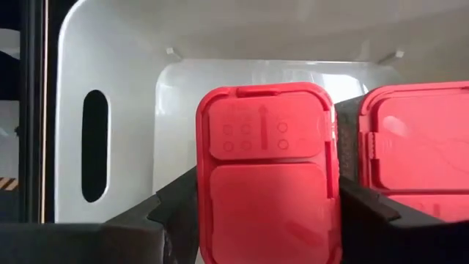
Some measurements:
Question: Determine whether the red square-capped jar @ 267,176 is within 0.059 meters of the end-effector fingertips.
A: Yes B: No
Answer: A

